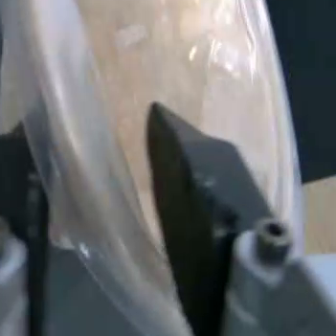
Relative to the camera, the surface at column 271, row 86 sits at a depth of 0.191 m.
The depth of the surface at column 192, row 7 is 0.169 m.
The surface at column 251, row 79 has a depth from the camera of 0.186 m.
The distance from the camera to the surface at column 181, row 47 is 0.166 m.
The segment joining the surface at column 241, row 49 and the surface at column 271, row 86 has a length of 0.017 m.
